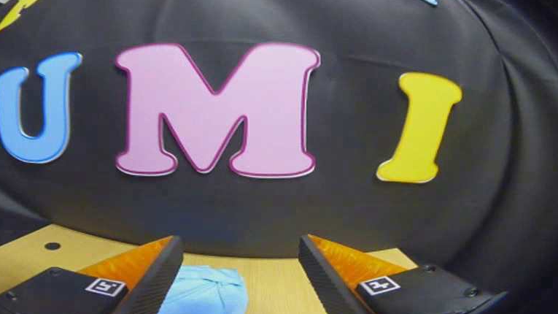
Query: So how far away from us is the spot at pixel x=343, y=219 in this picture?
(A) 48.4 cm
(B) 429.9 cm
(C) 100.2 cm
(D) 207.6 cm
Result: (A) 48.4 cm
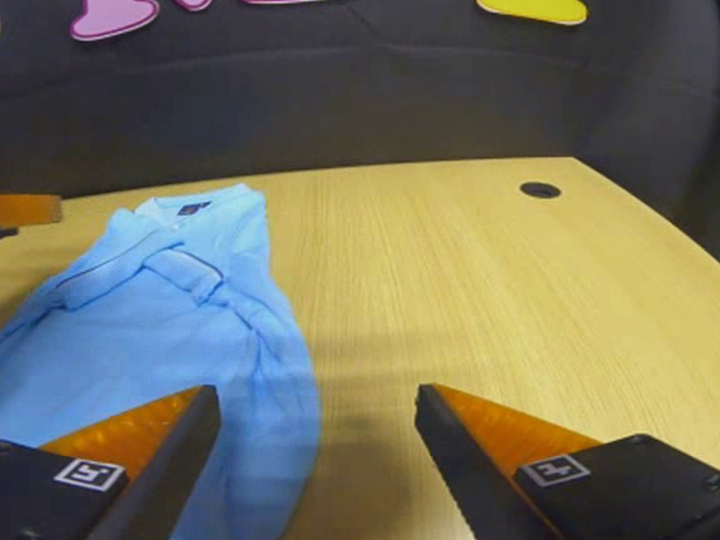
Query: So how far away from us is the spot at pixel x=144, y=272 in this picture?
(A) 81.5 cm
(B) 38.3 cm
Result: (B) 38.3 cm
